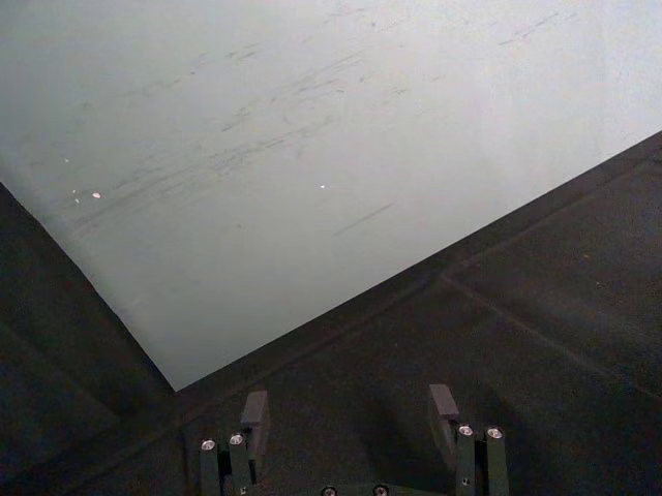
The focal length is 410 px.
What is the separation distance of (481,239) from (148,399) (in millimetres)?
574

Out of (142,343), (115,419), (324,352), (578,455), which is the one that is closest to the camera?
(578,455)

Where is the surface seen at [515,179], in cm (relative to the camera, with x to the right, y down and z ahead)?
(38.7, -13.2, 85.8)

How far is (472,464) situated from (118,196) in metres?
0.62

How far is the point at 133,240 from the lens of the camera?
643 millimetres

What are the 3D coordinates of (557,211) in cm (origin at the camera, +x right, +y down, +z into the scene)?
(24.6, -3.3, 44.4)

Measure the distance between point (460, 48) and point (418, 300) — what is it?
53.8 cm

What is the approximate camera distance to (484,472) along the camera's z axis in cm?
13.9

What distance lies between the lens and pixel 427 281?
0.42 metres

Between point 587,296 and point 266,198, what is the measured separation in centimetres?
49.6

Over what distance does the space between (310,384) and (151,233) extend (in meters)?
0.42

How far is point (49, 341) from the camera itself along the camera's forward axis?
1.846 ft

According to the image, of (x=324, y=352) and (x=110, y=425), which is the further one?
(x=110, y=425)

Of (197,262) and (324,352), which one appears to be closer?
(324,352)

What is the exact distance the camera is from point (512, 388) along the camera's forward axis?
0.930 ft

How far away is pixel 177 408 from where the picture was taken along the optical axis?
0.40 meters

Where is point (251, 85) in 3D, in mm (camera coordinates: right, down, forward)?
(-125, -242, 628)

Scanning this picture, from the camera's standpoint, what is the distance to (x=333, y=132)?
2.278 ft

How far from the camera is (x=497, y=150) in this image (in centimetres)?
81.8

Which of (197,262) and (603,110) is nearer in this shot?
(197,262)

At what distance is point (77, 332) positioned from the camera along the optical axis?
0.59 metres

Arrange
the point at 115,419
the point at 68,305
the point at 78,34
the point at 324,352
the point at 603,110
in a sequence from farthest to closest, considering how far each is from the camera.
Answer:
1. the point at 603,110
2. the point at 115,419
3. the point at 68,305
4. the point at 78,34
5. the point at 324,352

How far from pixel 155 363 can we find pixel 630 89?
1.13m
